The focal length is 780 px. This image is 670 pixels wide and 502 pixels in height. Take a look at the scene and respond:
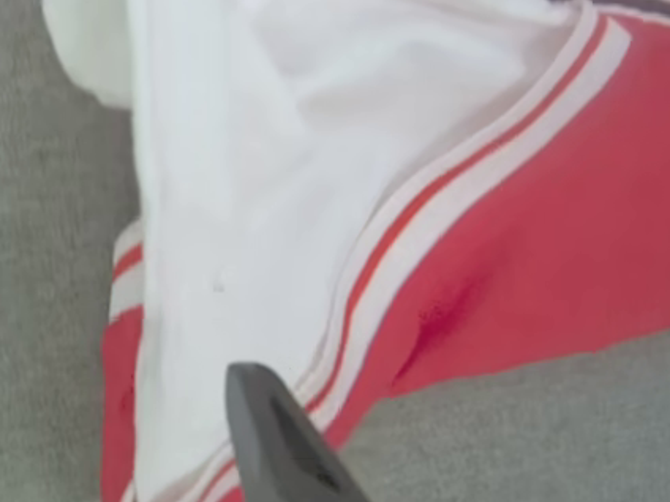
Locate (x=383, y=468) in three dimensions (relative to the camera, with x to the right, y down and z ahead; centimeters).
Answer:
(1.2, 5.7, 21.7)

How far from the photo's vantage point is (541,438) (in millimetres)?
241

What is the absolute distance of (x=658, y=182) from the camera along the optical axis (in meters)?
0.24

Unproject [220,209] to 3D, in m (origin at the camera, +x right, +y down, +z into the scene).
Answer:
(-0.023, -0.009, 0.161)

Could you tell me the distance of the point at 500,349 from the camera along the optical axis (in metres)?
0.23

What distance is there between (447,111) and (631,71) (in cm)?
6.0

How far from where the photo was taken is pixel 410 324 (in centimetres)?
20.0

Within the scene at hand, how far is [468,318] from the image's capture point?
217mm

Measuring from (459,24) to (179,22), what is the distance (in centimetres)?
8.0

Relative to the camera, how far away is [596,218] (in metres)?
0.23

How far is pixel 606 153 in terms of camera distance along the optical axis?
0.757ft

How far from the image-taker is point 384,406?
21.9cm

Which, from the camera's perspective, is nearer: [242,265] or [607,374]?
[242,265]

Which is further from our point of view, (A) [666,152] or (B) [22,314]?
(A) [666,152]

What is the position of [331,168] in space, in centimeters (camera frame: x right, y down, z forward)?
(-0.1, -1.9, 18.3)

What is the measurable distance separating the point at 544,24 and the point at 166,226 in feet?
0.39

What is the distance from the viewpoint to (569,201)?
0.23 m

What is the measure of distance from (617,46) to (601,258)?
5.5 cm

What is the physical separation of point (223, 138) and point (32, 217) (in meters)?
0.06

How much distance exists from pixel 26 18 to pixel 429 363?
135mm
